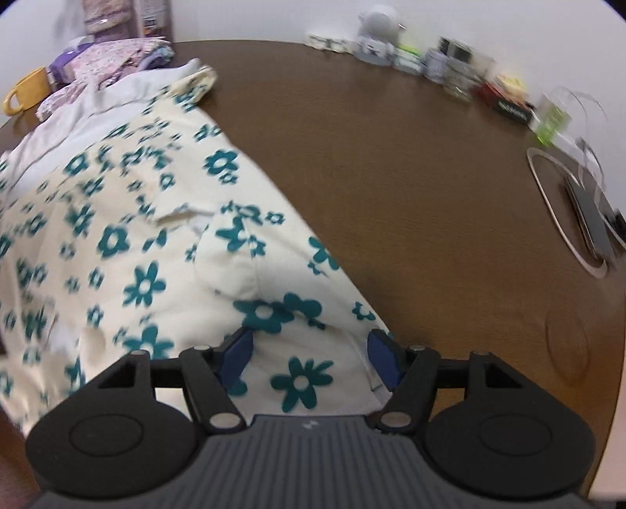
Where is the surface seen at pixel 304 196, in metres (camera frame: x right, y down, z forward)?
(-0.006, -0.057, 0.239)

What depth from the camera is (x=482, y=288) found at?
211 mm

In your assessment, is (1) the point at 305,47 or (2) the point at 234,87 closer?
(2) the point at 234,87

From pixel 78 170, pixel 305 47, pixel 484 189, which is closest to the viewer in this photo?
pixel 78 170

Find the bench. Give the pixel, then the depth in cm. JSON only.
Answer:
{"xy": [391, 157], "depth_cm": 28.9}

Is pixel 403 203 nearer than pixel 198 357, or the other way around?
pixel 198 357

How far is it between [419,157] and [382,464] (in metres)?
0.318

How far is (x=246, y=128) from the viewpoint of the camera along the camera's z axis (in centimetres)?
29.0

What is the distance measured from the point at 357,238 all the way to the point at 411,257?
1.79 inches

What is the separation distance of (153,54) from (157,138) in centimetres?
30.5

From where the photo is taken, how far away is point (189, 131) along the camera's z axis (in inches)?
10.16

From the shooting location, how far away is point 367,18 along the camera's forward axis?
0.416 metres

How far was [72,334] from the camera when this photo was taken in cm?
13.3

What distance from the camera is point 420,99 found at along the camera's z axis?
401mm

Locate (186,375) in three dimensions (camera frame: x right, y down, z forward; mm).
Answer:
(-36, 32, 75)

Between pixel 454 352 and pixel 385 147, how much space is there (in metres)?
0.225

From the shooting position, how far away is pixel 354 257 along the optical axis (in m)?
0.212

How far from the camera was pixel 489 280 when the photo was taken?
21.6cm
